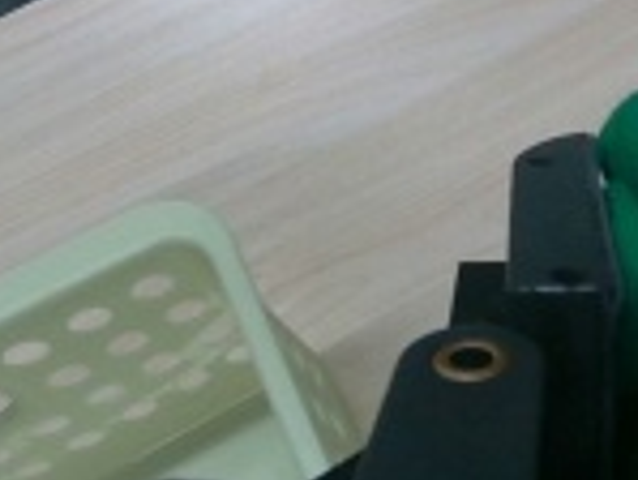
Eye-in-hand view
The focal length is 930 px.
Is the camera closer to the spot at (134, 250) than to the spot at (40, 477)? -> Yes.
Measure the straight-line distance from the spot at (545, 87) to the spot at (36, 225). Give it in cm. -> 17.0 cm.
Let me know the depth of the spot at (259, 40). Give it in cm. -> 33.1 cm.
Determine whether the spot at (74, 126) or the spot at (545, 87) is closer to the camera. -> The spot at (545, 87).
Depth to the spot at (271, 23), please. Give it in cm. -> 33.2 cm.
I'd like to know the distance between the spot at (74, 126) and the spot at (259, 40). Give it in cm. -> 6.8 cm.
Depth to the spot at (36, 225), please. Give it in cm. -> 33.0 cm.
